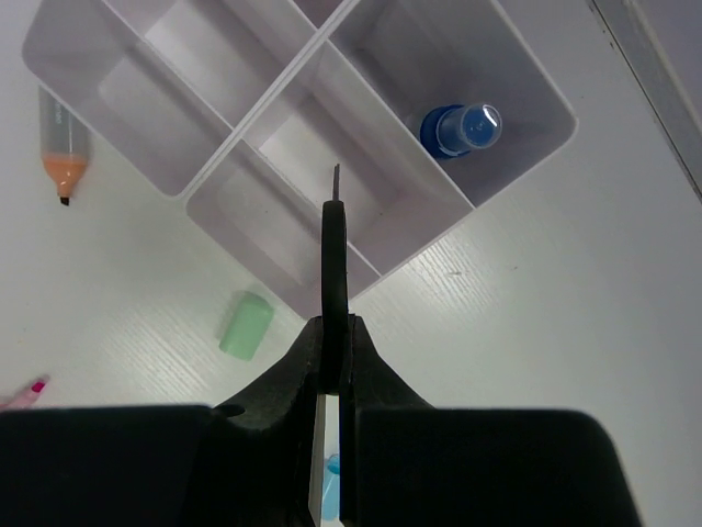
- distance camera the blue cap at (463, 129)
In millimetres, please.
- Somewhere near 166 millimetres.
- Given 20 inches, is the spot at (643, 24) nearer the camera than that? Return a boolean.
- True
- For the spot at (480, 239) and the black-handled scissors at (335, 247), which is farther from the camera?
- The spot at (480, 239) is further away.
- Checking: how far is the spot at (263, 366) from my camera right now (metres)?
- Depth: 0.307 metres.
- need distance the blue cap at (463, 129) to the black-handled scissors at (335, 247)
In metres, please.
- Roughly 0.073 metres in a straight line.
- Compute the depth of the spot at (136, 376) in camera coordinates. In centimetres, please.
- Depth: 29.5 centimetres.
